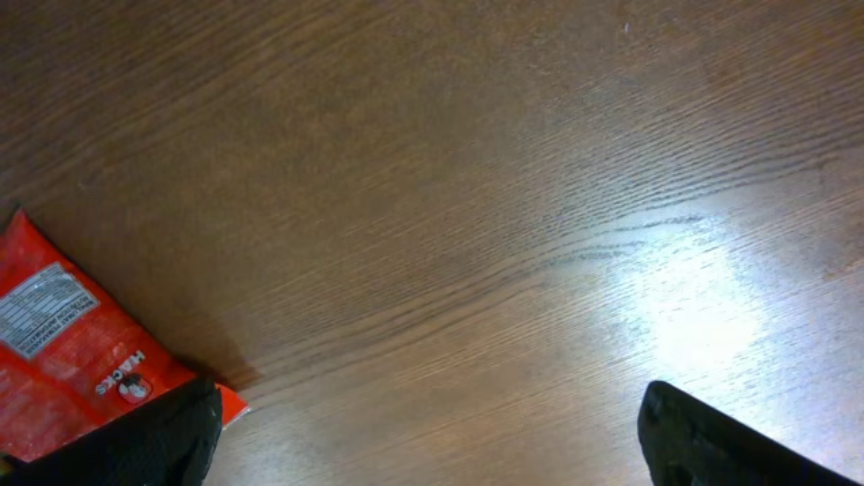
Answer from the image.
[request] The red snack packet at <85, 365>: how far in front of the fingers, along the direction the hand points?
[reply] 12.1 cm
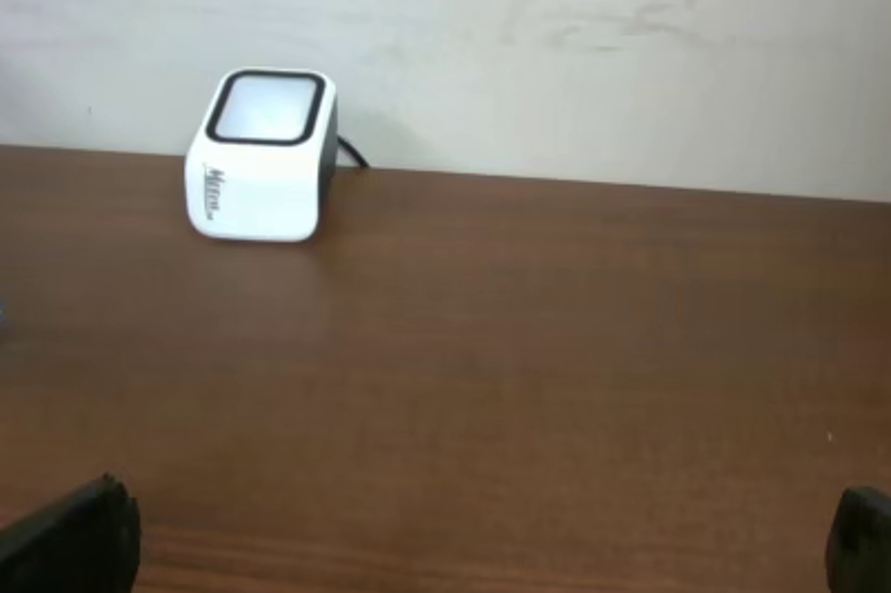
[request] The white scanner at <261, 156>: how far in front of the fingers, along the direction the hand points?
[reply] 39.0 cm
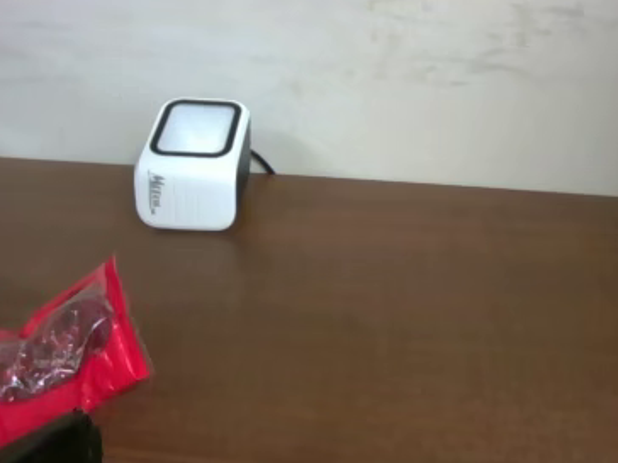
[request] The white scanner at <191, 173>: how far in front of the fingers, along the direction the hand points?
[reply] 38.4 cm
